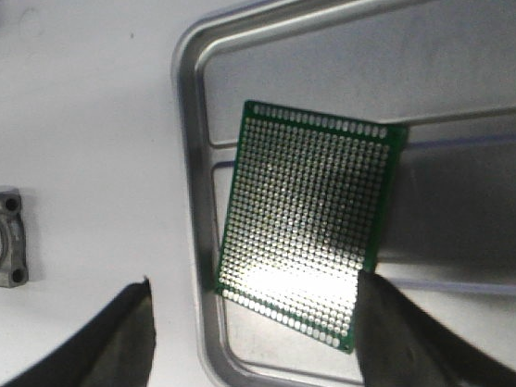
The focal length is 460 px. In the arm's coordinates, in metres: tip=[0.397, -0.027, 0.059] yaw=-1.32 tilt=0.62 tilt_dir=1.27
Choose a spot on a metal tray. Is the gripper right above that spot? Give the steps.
Metal tray: pixel (437, 55)
Going straight down, the gripper lands at: (330, 270)
Offset right in the image ≈ 0.035 m
Offset up in the image ≈ 0.069 m
Image right, in the arm's axes = (cos(yaw), sin(yaw)) = (cos(-1.32), sin(-1.32)) = (0.248, -0.969)
Image up, in the arm's axes = (-sin(yaw), cos(yaw)) = (0.969, 0.248)
Move = offset right × image right + offset up × image up = 0.035 × (0.248, -0.969) + 0.069 × (0.969, 0.248) = (0.076, -0.017) m
Target = tip + move = (0.397, -0.027) + (0.076, -0.017) = (0.473, -0.044) m
Length of the move = √(0.076² + (-0.017)²) = 0.078 m
Lined up (within 0.02 m)? 0.078 ≥ 0.02, so no
